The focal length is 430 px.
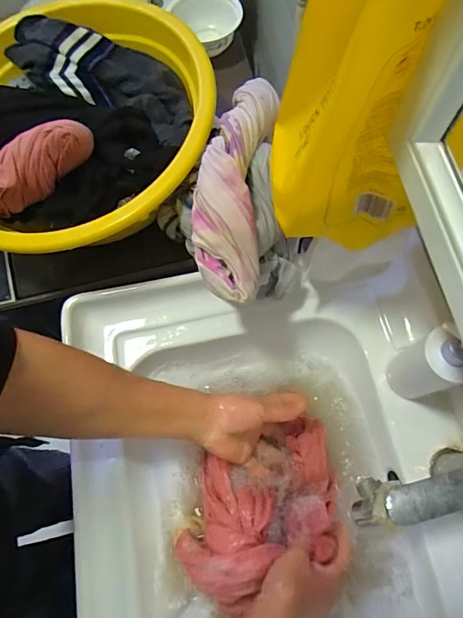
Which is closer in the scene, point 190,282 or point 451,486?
point 451,486

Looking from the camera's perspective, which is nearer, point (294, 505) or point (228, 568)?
point (228, 568)

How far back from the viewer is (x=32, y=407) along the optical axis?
38.5cm

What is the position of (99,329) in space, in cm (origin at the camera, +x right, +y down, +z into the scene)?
(-16.3, 2.4, 54.8)

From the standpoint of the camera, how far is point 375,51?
23.3cm

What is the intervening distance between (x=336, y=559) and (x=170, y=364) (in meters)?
0.303

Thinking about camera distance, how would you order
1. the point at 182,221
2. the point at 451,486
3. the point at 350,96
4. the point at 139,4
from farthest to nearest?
the point at 139,4 → the point at 182,221 → the point at 451,486 → the point at 350,96

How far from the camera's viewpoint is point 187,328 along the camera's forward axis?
570 millimetres

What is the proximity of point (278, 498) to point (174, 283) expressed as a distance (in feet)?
0.980

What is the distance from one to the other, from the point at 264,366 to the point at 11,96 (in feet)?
1.521

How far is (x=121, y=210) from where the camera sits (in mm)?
455

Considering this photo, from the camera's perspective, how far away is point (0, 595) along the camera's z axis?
412 millimetres

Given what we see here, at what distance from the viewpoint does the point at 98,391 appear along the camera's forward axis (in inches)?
16.43

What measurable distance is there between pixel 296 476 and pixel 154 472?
179 mm

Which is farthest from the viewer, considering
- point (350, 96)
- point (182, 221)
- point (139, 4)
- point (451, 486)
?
point (139, 4)

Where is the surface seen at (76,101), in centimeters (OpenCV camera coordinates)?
(-19.0, -25.8, 52.3)

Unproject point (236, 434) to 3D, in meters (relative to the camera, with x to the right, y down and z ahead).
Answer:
(0.007, 0.143, 0.508)

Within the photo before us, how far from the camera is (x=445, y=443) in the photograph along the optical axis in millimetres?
504

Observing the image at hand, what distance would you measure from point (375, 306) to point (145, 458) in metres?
0.360

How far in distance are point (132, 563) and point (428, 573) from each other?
33.4 cm

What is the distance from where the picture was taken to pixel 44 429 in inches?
15.93

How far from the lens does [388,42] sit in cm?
23.1

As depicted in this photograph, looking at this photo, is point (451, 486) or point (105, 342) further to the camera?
point (105, 342)
